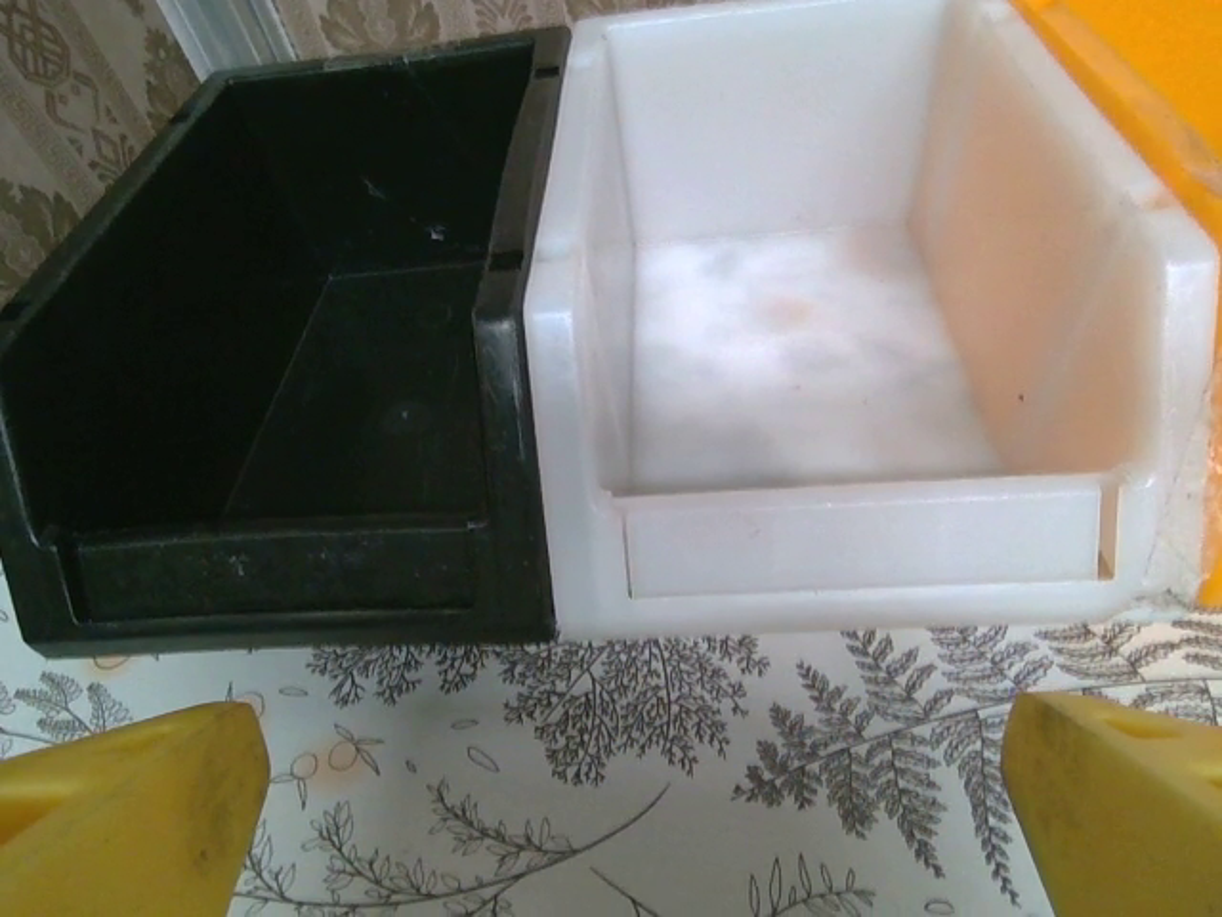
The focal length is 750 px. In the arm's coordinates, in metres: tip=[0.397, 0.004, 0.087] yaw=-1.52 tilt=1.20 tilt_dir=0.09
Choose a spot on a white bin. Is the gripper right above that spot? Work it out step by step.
White bin: at (871, 306)
Where the gripper would land: (674, 876)
Error right in the picture ≈ 0.074 m
Error up in the picture ≈ 0.162 m
Picture right, in the arm's axes = (cos(yaw), sin(yaw)) = (cos(-1.52), sin(-1.52)) = (0.051, -0.999)
Picture up, in the arm's axes = (-sin(yaw), cos(yaw)) = (0.999, 0.051)
Move = error right × picture right + error up × picture up = 0.074 × (0.051, -0.999) + 0.162 × (0.999, 0.051) = (0.166, -0.066) m
New position = tip + move = (0.397, 0.004) + (0.166, -0.066) = (0.563, -0.062) m
Length of the move = √(0.166² + (-0.066)²) = 0.179 m
Lined up (within 0.02 m)? 0.179 ≥ 0.02, so no
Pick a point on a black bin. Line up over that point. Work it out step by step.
Black bin: at (270, 434)
Where the gripper would land: (674, 876)
Error right in the picture ≈ -0.122 m
Error up in the picture ≈ 0.131 m
Picture right, in the arm's axes = (cos(yaw), sin(yaw)) = (cos(-1.52), sin(-1.52)) = (0.051, -0.999)
Picture up, in the arm's axes = (-sin(yaw), cos(yaw)) = (0.999, 0.051)
Move = error right × picture right + error up × picture up = -0.122 × (0.051, -0.999) + 0.131 × (0.999, 0.051) = (0.125, 0.129) m
New position = tip + move = (0.397, 0.004) + (0.125, 0.129) = (0.522, 0.133) m
Length of the move = √(0.125² + 0.129²) = 0.180 m
Lined up already (within 0.02 m)? 0.180 ≥ 0.02, so no
